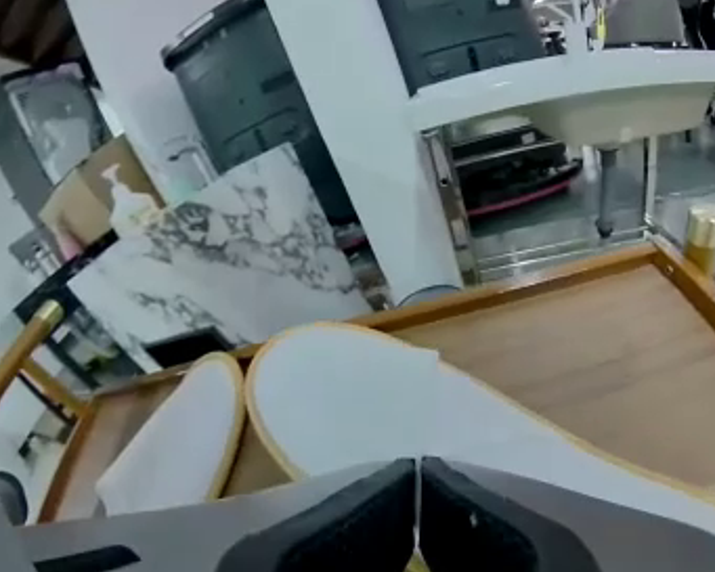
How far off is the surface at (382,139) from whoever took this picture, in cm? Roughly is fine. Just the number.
74

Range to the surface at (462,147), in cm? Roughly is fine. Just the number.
89

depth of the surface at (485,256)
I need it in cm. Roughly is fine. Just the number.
101

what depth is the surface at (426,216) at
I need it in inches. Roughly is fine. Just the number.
33

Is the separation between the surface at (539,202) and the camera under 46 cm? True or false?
false

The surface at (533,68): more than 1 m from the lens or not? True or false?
false

